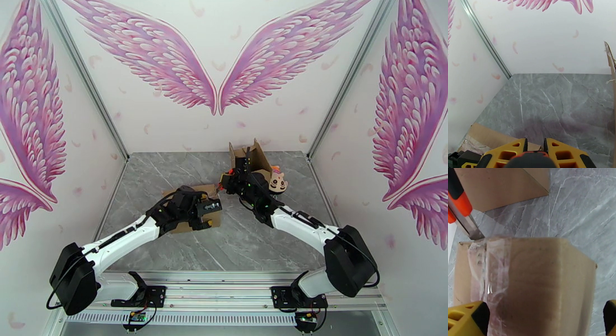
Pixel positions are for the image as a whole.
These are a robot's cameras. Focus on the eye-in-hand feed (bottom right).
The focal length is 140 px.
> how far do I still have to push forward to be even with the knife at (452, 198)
About 0.035 meters.
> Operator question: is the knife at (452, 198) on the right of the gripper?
No.
